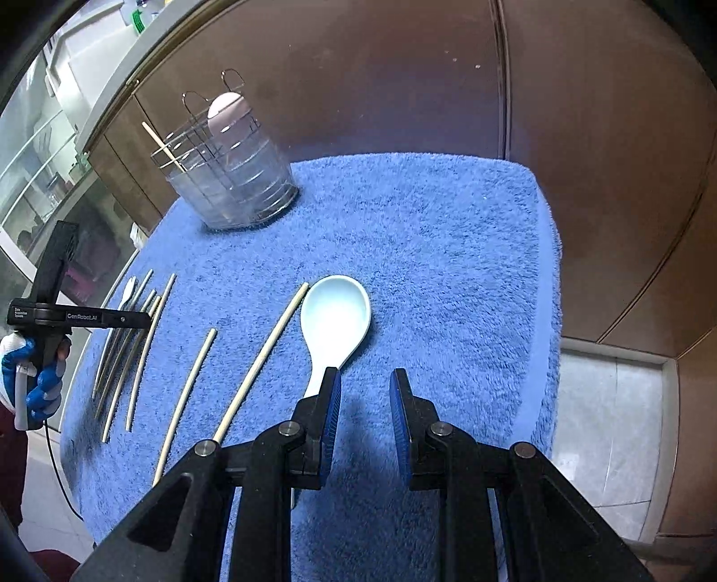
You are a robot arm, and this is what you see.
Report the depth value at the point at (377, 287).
That's 0.194m.

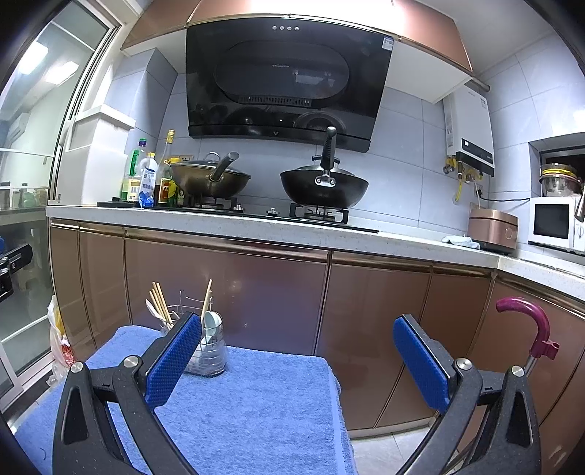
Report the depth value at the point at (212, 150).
That's 1.002m.

